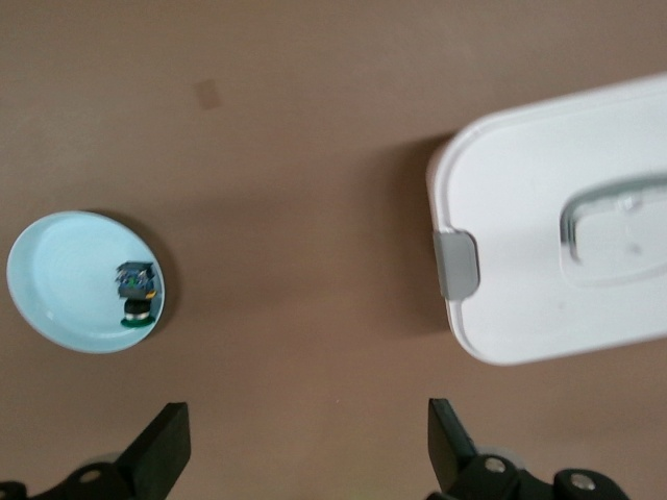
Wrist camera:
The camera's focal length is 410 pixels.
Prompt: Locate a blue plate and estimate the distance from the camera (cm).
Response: 63,281, 50.6 centimetres

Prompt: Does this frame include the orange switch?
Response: no

